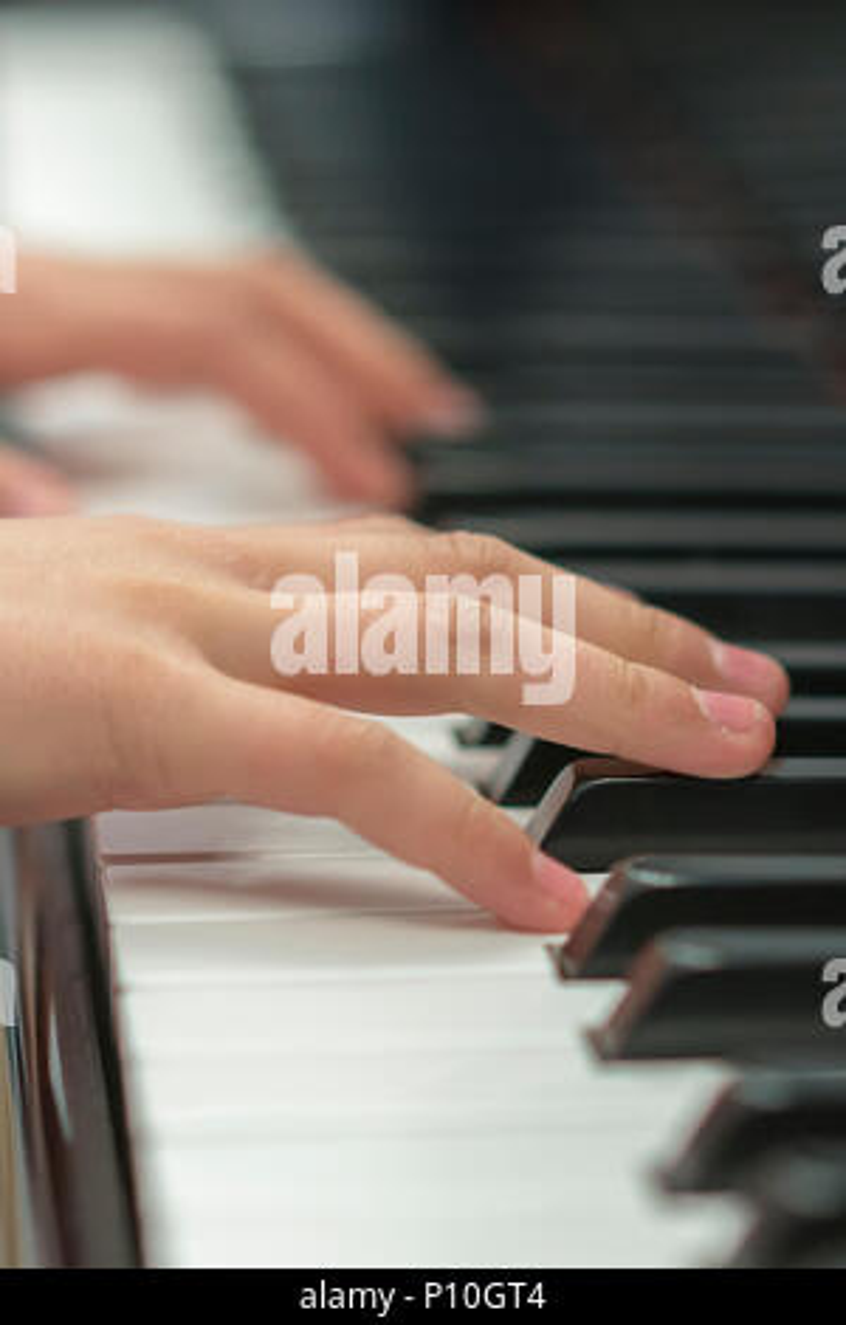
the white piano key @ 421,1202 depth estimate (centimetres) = 27.2
